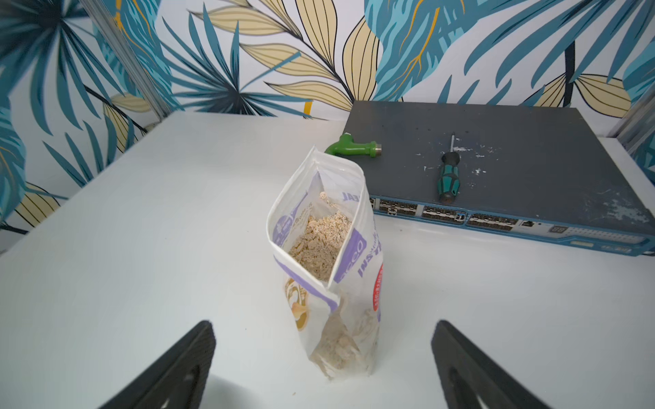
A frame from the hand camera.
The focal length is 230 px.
How much approach distance remains between the fingertips and the green pipe fitting in centimeters? 36.5 cm.
What's the distance from the claw tips to the green-handled screwdriver in centimeters? 31.6 cm.
Relative to where the hand is now, is the green pipe fitting left or right? Right.
